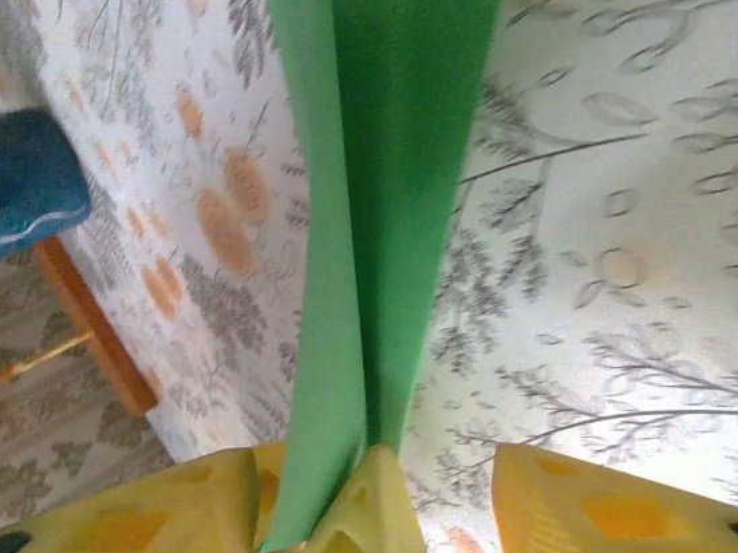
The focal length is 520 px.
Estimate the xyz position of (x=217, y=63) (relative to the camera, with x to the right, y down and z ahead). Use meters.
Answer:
(-0.050, -0.071, 0.173)

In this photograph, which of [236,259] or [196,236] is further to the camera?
[196,236]

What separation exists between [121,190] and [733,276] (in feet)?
1.012

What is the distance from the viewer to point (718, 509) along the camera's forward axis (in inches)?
2.62

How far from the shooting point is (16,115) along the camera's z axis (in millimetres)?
335

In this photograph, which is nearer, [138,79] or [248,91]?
[248,91]

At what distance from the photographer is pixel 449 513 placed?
0.199 m

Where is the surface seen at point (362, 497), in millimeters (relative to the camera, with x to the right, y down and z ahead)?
(-2, 58, 138)

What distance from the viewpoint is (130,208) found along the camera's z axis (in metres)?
0.311

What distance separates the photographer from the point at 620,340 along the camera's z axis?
0.110 m

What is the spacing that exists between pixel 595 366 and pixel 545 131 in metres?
0.054

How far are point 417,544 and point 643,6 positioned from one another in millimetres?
139

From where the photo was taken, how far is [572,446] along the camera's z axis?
0.444 ft

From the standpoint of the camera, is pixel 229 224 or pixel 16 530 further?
pixel 229 224

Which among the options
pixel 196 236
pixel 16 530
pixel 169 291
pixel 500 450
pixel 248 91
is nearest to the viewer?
pixel 16 530

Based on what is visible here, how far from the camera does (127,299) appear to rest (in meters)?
0.428

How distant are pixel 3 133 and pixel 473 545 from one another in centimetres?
35.2

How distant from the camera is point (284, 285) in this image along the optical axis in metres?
0.212

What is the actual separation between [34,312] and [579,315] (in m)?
0.745

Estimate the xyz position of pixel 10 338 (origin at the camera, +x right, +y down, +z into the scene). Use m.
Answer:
(-0.458, 0.079, 0.661)

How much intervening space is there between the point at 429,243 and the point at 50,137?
30.9 cm

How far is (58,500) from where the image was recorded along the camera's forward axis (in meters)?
0.637

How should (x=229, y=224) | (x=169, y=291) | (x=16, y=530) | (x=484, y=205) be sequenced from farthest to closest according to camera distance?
(x=169, y=291) > (x=229, y=224) > (x=484, y=205) > (x=16, y=530)
